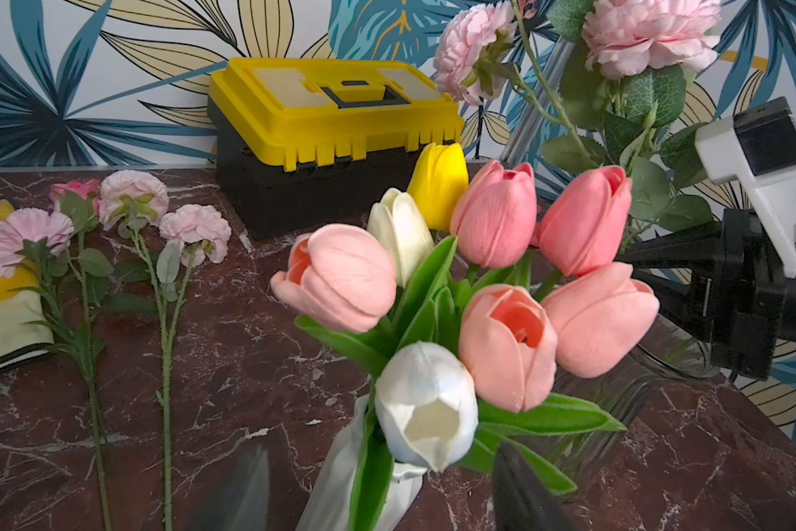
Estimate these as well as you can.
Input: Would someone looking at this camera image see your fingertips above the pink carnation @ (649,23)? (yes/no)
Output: no
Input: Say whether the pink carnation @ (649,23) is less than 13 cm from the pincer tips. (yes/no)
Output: no
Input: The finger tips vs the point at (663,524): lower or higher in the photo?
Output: higher
